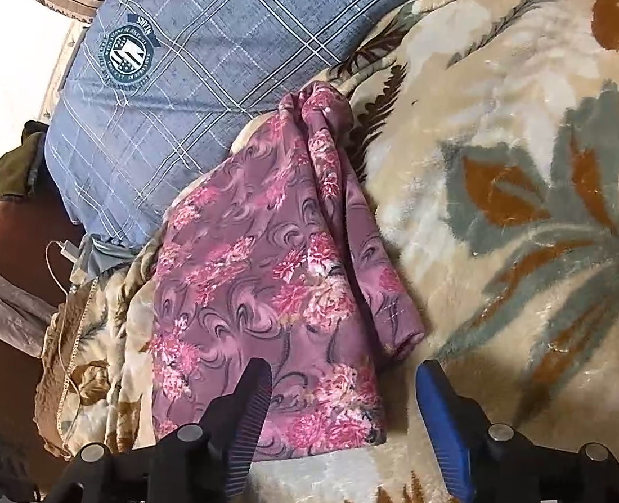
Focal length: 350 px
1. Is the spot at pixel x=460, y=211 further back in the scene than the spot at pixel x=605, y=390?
Yes
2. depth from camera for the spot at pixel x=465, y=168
15.0 cm
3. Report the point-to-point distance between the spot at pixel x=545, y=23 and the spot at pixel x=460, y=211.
15.2 cm
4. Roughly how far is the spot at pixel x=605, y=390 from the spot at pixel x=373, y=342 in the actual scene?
10.1 cm
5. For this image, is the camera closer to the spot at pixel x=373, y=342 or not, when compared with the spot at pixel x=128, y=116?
Yes
